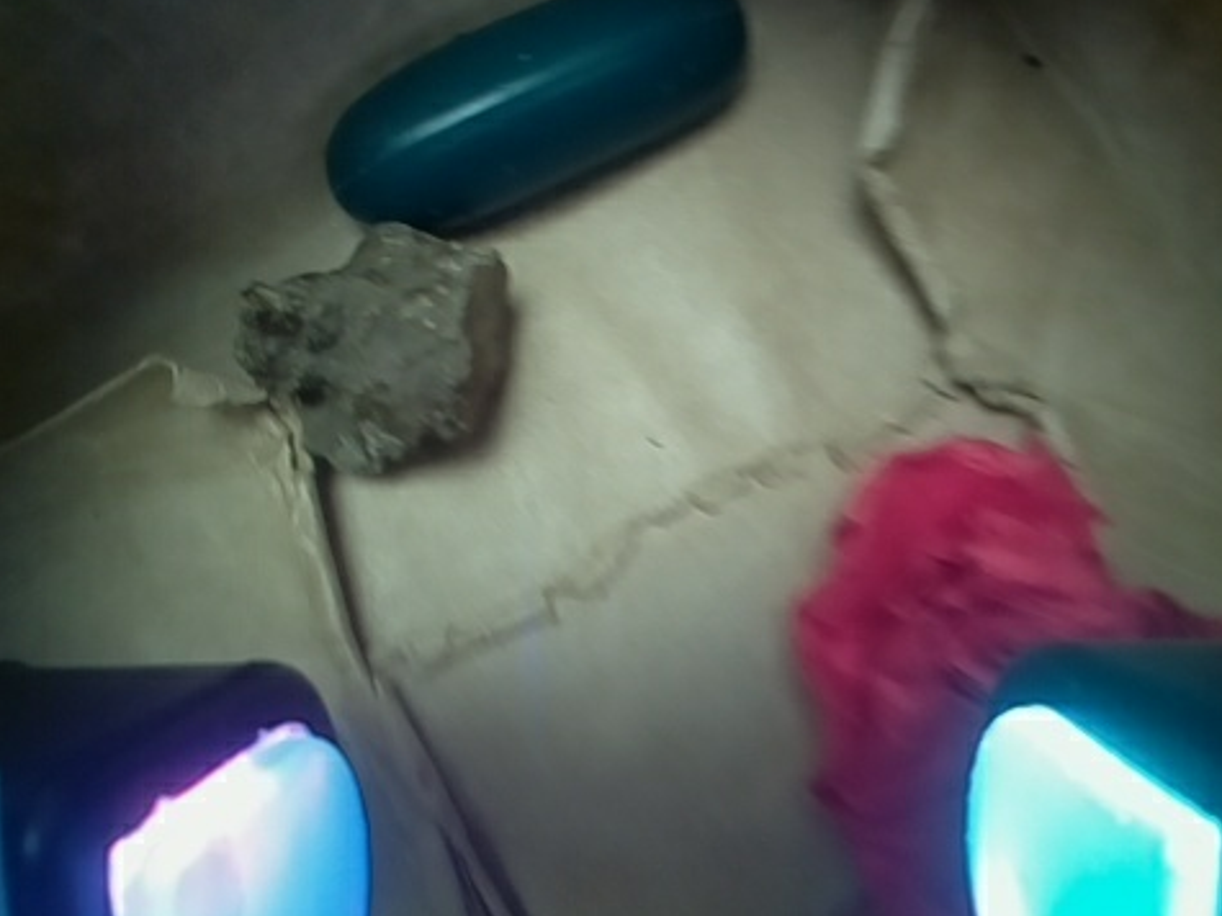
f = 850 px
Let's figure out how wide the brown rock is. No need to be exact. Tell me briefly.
It's about 35 millimeters across.
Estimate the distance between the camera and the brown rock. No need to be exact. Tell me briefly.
113 millimeters.
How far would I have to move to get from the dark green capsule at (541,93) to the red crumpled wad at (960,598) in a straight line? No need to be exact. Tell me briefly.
It's about 94 millimeters.
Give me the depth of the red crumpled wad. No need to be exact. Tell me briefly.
Somewhere near 98 millimeters.
